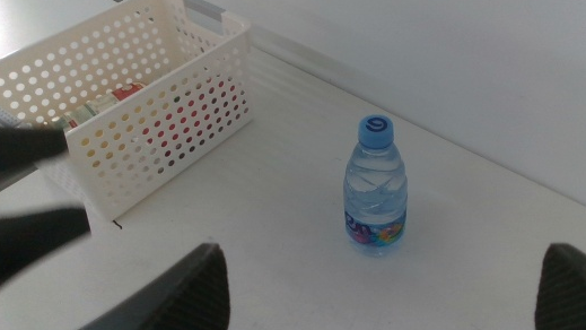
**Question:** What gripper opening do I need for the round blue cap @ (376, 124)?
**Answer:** 3.1 centimeters

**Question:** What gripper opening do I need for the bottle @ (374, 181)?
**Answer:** 6.1 centimeters

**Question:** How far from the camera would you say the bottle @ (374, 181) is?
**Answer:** 47.1 centimeters

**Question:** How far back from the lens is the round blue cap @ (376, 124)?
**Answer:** 45.1 centimeters

